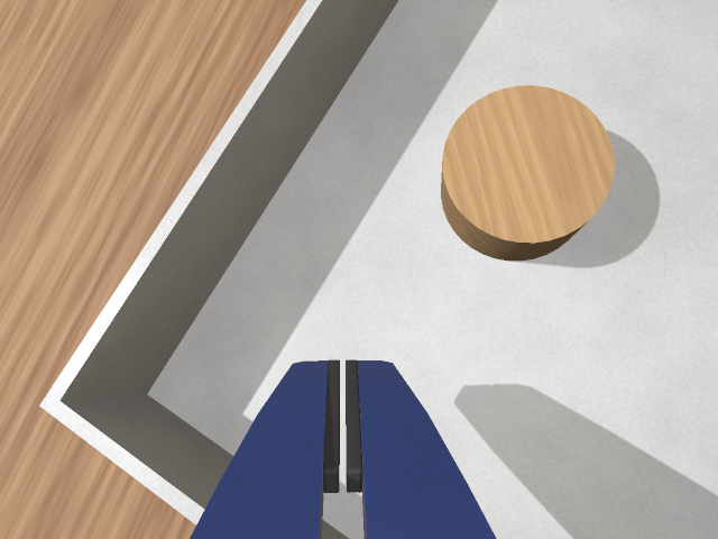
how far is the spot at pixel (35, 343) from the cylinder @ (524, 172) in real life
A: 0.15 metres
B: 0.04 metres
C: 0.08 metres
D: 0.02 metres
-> A
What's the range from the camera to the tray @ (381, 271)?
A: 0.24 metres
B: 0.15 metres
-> B
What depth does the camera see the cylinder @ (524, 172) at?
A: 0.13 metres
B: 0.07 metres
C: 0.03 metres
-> A
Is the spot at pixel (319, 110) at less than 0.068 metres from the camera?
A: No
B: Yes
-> A
